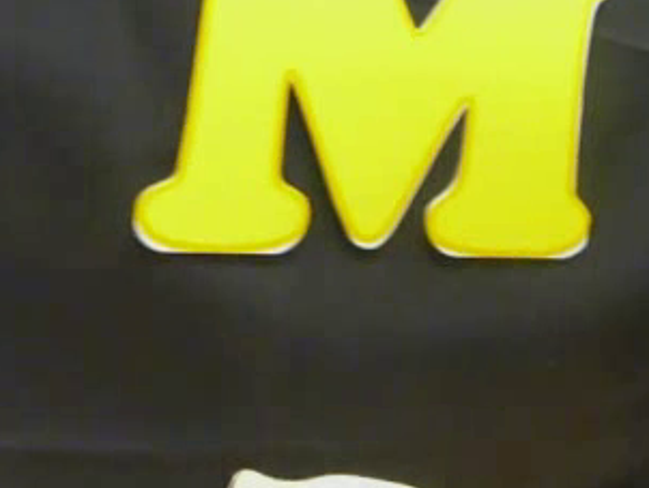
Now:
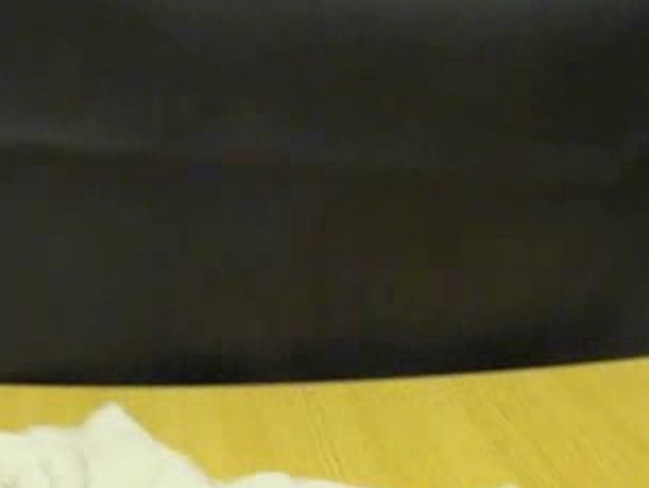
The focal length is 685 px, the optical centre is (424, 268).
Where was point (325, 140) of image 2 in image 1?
[452, 416]
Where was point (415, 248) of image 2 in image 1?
[511, 472]
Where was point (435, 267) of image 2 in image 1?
[524, 482]
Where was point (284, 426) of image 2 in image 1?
out of view
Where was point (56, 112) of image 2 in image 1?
[265, 422]
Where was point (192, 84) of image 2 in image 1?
[362, 394]
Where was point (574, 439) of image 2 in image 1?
out of view
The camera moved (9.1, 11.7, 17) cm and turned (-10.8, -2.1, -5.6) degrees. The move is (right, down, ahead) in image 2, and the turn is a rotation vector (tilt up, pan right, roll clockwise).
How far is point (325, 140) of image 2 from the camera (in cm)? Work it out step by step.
Match in image 1: (452, 416)
Lens distortion: too large to triangulate
Estimated depth ≈ 38.4 cm
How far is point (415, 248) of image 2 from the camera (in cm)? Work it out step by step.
Match in image 1: (511, 472)
Lens distortion: too large to triangulate
Estimated depth ≈ 44.8 cm
